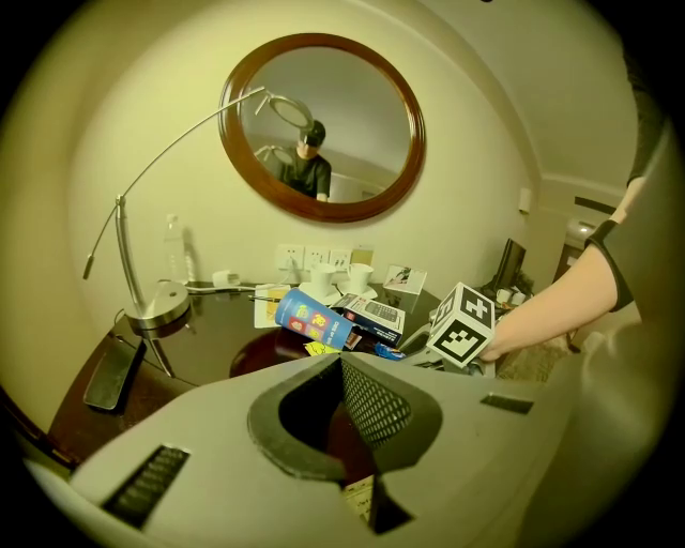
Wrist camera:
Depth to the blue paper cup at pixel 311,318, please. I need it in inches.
Maybe 12in.
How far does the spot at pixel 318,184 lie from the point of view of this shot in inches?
20in.
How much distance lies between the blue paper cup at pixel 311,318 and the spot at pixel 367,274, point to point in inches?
Estimated: 12in.
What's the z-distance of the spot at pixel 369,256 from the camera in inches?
Its depth is about 27in.
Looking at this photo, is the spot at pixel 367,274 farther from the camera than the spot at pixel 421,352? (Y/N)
Y
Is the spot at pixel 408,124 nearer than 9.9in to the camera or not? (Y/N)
N
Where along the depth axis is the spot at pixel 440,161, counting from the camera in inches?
Its depth is about 25in.
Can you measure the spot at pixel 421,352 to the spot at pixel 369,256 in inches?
approx 19in
